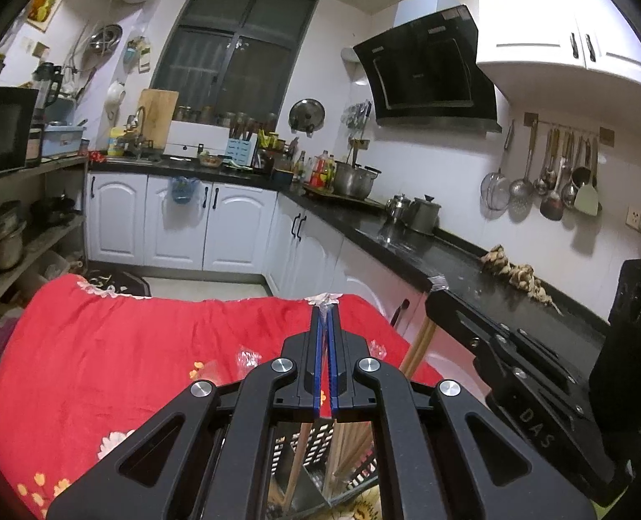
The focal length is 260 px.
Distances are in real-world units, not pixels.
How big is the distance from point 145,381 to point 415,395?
366 mm

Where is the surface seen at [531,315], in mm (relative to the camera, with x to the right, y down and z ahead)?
(508, 138, 452)

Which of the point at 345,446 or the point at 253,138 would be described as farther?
the point at 253,138

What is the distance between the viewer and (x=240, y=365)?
0.366 metres

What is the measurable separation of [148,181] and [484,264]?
1687mm

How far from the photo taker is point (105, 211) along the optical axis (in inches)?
44.07

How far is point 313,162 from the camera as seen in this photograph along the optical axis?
1.894 m

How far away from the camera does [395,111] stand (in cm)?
130.3

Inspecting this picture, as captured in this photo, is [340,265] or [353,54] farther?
[353,54]

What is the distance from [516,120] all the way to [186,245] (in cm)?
190.0

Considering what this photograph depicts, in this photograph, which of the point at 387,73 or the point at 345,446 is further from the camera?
the point at 387,73

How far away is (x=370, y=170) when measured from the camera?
48.38 inches

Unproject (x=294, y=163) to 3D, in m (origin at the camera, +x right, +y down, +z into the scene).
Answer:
(-0.206, -0.771, 1.943)

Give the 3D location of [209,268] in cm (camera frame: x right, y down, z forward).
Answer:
(-73.3, 5.6, 159.2)

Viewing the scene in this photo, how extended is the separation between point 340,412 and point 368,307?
56.5 cm

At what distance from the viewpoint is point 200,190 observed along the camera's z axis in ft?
4.425

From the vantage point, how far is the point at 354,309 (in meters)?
0.610

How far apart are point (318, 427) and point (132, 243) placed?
1616mm

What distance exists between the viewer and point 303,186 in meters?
1.407

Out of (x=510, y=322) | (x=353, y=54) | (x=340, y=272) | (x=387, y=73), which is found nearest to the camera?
(x=510, y=322)

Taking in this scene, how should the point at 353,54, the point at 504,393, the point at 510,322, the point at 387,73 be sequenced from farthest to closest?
the point at 353,54
the point at 387,73
the point at 510,322
the point at 504,393

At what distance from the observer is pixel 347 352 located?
0.086m

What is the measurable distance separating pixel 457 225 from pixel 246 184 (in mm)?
1187
